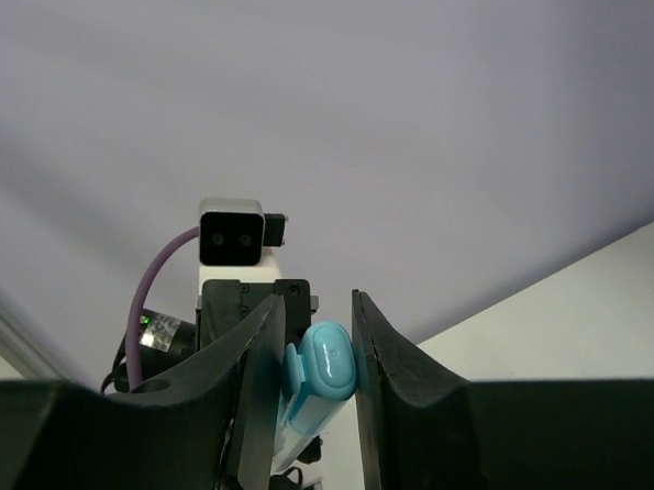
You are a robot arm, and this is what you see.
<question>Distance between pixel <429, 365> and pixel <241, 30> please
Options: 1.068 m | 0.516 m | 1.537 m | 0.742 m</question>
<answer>0.516 m</answer>
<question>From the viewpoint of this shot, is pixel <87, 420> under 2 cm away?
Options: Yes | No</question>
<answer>No</answer>
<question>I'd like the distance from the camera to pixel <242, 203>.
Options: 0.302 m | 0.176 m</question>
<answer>0.302 m</answer>
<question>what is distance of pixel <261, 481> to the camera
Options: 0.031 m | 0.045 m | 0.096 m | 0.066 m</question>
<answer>0.096 m</answer>
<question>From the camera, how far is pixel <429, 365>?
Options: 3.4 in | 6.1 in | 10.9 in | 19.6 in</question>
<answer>3.4 in</answer>
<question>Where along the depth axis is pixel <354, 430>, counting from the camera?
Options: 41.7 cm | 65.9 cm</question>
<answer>65.9 cm</answer>
